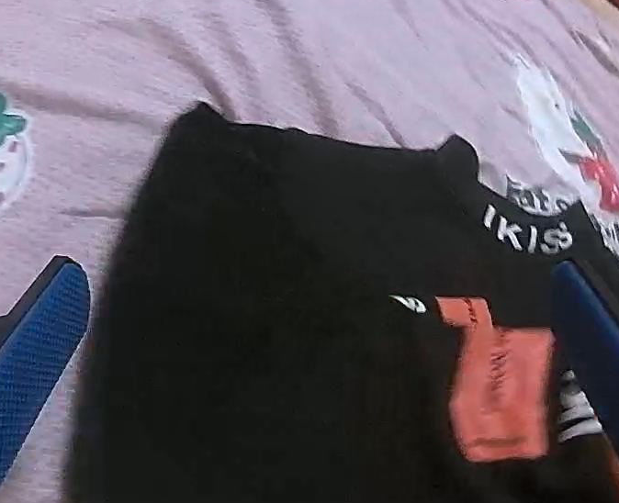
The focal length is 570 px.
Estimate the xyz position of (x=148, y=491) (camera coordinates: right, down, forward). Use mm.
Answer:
(-56, 89, 185)

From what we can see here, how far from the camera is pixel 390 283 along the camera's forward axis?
0.282 m

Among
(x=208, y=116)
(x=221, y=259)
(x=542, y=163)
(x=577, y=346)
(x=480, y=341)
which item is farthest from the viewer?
(x=542, y=163)

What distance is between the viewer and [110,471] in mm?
183

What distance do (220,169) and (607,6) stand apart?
899mm

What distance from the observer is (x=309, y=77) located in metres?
0.314

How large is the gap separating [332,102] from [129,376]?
0.197 metres

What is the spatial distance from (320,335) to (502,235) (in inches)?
6.77

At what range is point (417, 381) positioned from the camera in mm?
260

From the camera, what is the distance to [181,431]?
19.8cm

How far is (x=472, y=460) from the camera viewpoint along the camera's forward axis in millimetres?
253

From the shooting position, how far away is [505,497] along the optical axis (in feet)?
0.825

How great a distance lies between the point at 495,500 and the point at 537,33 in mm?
495

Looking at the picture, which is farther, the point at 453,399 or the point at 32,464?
the point at 453,399

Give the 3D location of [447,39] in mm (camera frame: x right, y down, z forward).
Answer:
(116, -172, 436)

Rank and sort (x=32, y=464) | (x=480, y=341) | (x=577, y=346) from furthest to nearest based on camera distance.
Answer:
(x=480, y=341) > (x=32, y=464) > (x=577, y=346)

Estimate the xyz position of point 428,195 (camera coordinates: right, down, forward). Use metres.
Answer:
(0.069, -0.031, 0.324)

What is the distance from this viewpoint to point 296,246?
0.846 feet

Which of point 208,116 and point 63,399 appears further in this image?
point 208,116

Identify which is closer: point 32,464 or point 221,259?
point 32,464

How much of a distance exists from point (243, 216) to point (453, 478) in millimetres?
155

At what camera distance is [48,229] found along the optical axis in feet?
0.683

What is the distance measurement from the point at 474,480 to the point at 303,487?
8.8 cm
